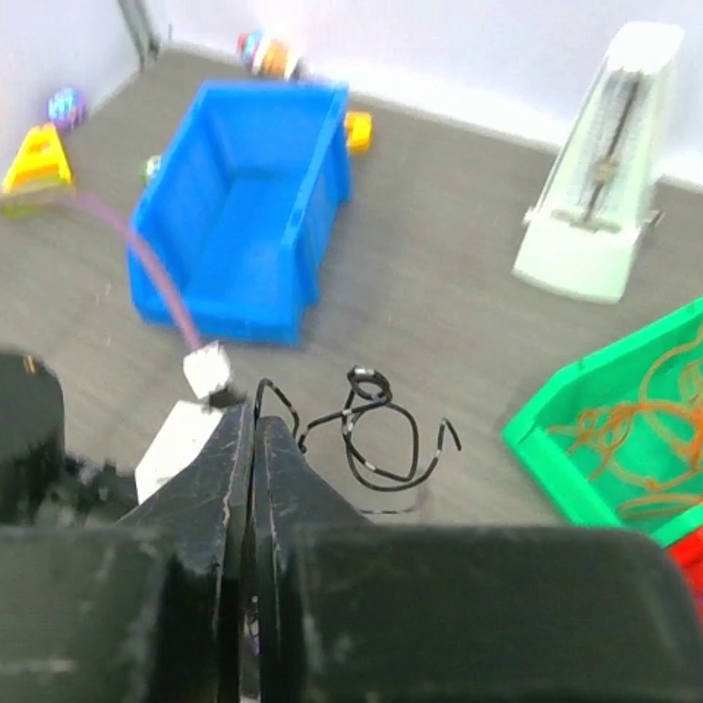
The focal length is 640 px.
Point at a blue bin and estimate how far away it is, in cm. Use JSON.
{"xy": [251, 186], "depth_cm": 70.0}
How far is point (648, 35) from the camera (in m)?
0.414
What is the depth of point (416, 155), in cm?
67.8
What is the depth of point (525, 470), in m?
0.473
